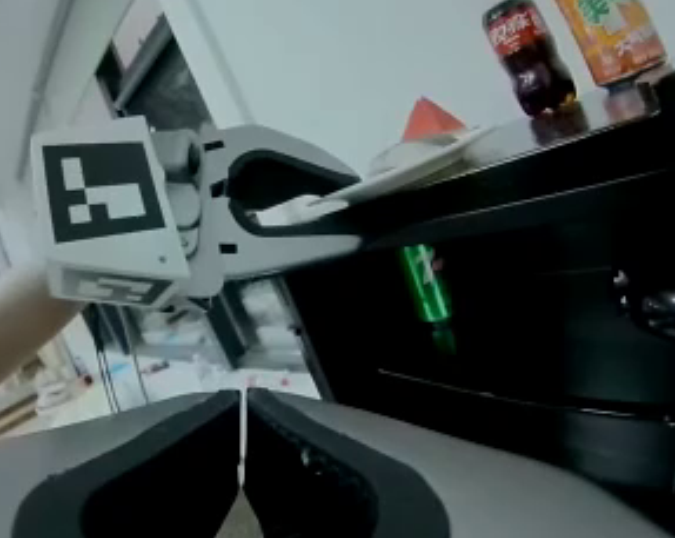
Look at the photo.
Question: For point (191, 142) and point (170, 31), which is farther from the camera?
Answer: Point (170, 31).

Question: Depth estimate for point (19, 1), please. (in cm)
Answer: Approx. 107.0 centimetres.

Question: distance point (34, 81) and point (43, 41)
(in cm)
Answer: Approx. 42.7 centimetres.

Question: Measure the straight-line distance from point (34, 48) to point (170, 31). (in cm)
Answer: Approx. 130.5 centimetres.

